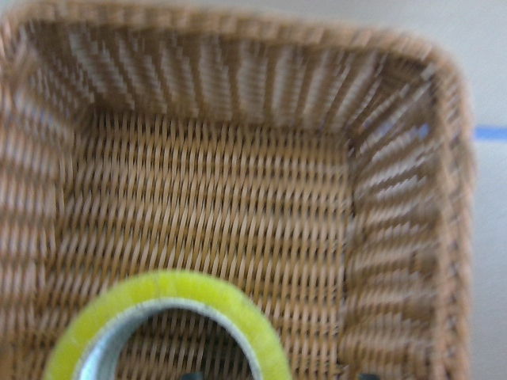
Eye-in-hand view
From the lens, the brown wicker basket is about 266 mm away.
